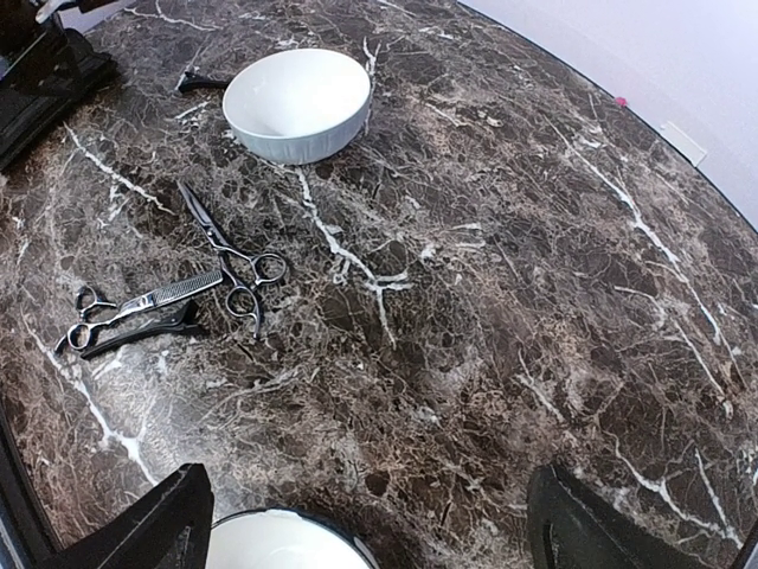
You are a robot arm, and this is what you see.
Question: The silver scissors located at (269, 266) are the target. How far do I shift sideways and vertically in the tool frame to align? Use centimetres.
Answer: 7.6 cm left / 3.0 cm down

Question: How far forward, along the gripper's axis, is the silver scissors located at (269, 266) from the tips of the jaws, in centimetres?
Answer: 21.7 cm

